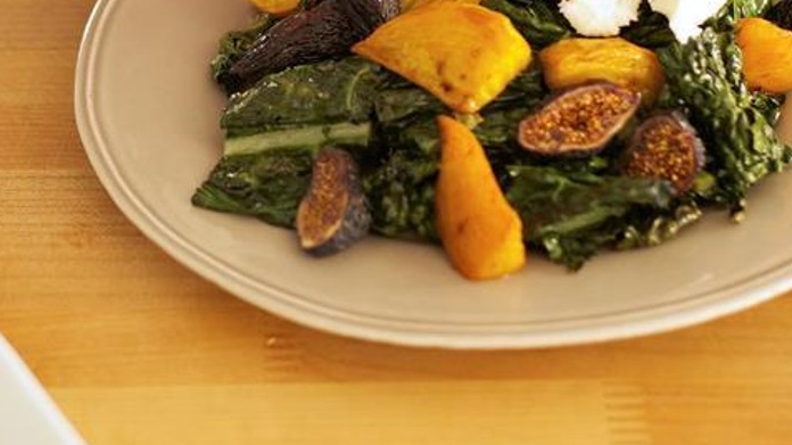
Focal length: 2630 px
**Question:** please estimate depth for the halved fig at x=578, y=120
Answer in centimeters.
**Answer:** 76.9cm.

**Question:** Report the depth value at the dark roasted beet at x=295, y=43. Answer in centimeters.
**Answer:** 82.3cm.

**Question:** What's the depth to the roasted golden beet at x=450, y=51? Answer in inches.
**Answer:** 30.8in.

